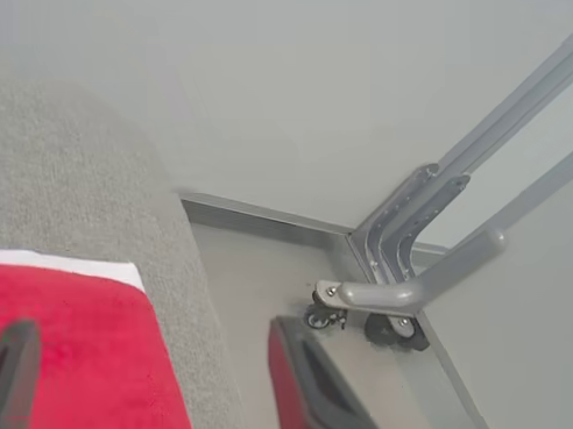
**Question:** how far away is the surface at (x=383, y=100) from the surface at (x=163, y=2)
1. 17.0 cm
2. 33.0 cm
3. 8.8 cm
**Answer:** 2.

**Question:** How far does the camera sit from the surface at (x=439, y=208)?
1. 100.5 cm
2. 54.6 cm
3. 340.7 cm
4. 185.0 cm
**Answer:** 1.

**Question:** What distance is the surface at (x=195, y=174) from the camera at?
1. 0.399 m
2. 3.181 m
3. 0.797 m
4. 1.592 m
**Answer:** 3.

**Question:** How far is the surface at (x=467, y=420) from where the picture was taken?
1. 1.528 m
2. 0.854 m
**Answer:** 2.

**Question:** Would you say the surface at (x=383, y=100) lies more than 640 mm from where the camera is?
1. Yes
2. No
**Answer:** 1.

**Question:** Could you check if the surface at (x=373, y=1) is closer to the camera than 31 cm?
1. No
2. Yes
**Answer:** 1.

